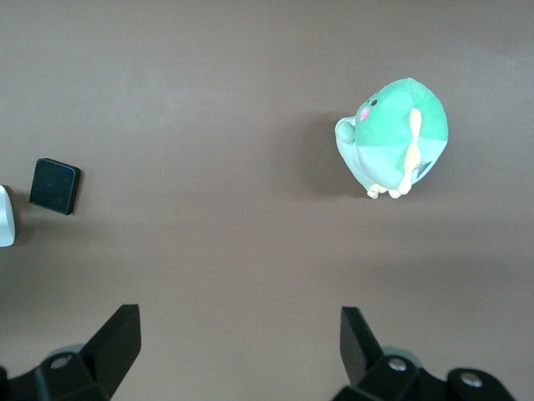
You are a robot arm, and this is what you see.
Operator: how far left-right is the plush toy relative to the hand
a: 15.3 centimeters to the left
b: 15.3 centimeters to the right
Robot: b
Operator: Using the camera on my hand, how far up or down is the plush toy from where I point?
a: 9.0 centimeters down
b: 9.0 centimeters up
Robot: b
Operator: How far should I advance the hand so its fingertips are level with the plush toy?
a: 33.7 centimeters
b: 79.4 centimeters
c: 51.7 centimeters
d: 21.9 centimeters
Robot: d
